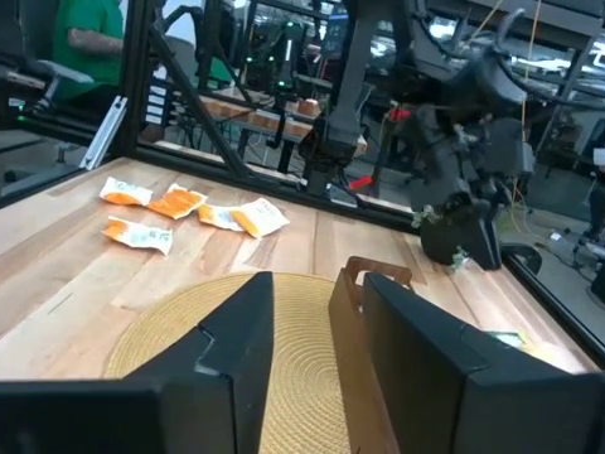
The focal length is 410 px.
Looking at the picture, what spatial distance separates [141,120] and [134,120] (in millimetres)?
14

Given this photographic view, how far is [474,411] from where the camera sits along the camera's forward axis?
5.8 centimetres

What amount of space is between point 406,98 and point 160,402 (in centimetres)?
54.4

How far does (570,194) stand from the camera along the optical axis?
14.779 ft

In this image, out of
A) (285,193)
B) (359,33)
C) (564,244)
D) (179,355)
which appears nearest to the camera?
(179,355)

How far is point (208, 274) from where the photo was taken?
1.475ft

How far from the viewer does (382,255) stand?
636 millimetres

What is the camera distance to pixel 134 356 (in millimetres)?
311

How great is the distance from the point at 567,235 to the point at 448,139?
4736 mm

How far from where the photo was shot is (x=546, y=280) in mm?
3279

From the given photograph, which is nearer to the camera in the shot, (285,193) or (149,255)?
(149,255)

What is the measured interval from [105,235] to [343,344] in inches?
11.71

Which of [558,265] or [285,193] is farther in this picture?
[558,265]

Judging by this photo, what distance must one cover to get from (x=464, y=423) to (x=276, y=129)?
1742mm

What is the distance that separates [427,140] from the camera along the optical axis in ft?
1.62

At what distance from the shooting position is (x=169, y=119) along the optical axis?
30.13 inches

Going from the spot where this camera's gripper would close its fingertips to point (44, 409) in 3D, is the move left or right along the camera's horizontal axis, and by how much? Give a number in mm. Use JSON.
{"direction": "left", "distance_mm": 28}

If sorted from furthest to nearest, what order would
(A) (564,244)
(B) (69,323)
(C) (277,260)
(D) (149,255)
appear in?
(A) (564,244) > (C) (277,260) > (D) (149,255) > (B) (69,323)

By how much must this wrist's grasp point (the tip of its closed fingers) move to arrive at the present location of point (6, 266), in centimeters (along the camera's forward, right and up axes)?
(25.6, -27.9, -1.9)

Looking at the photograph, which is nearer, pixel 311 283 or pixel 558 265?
pixel 311 283

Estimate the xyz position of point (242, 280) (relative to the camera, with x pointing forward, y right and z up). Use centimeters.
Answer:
(45.5, -6.7, -5.9)

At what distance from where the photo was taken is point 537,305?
2.003ft

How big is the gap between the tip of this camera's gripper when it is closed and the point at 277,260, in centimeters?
42.0

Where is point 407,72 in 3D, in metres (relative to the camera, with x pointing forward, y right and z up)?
(0.517, 0.132, 0.194)

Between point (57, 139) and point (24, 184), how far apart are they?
269 mm

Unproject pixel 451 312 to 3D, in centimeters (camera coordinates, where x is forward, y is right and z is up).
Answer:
(52.3, 18.8, -10.7)

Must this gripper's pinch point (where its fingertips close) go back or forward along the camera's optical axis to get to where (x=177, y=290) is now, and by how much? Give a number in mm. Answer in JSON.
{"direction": "forward", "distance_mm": 295}
